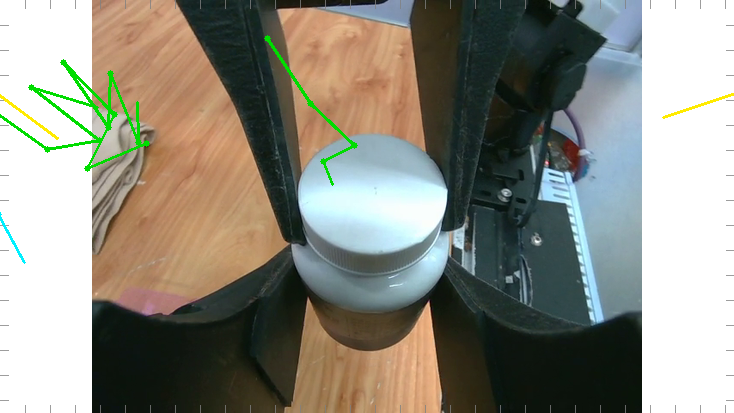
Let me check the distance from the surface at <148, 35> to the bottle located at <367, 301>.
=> 51 cm
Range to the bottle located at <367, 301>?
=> 9 cm
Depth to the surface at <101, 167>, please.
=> 27 cm
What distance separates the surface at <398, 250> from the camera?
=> 8 cm
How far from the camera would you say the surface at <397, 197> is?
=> 8 cm
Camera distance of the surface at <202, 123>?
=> 35 cm
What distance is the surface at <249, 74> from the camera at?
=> 7 cm
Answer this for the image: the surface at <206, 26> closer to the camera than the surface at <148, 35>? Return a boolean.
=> True
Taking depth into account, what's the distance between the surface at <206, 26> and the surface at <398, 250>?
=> 6 cm
